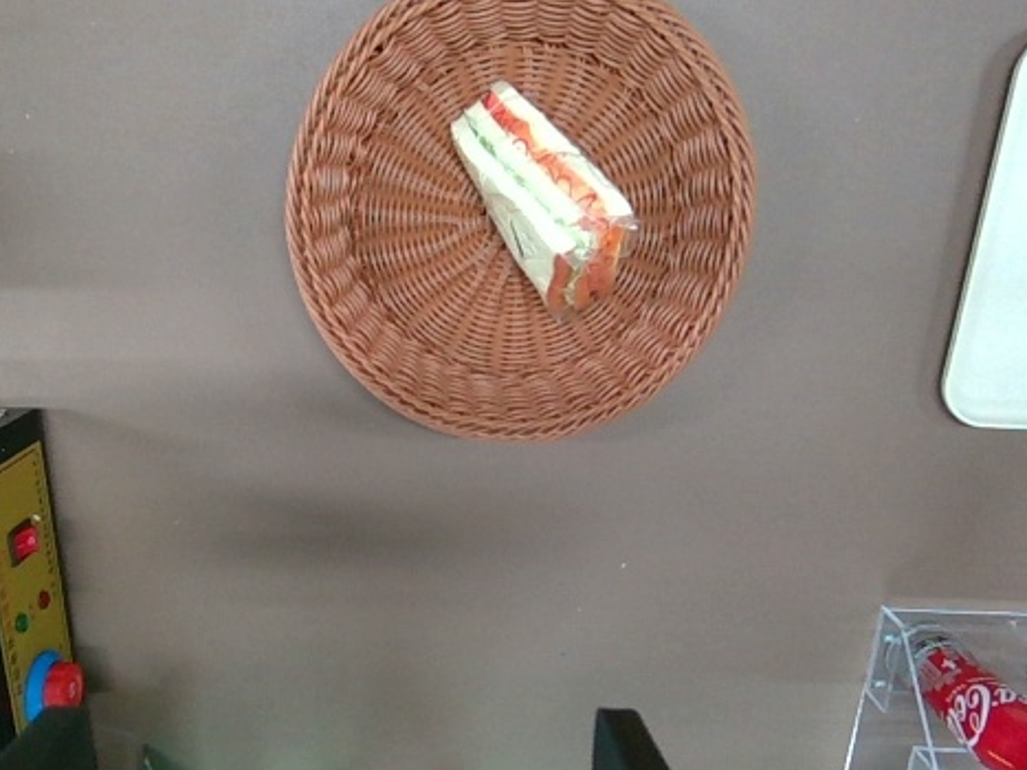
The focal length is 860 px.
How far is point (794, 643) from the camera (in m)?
0.68
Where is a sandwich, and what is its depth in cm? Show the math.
Location: (542, 199)
Opposite edges: (498, 225), (589, 160)
Apparent size = √((589 - 498)² + (225 - 160)²) = 112 px
Real size ≈ 6.7 cm
Distance = focal length · real size / apparent size = 860 · 6.7 / 112 = 51.4 cm
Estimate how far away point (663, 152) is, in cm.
56.1
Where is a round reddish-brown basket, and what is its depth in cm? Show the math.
Location: (388, 273)
Opposite edges: (286, 199), (753, 199)
Apparent size = 753 - 286 = 467 px
Real size ≈ 29.1 cm
Distance = focal length · real size / apparent size = 860 · 29.1 / 467 = 53.6 cm
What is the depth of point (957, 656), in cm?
62.5
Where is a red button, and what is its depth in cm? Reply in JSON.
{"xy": [25, 540], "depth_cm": 61.4}
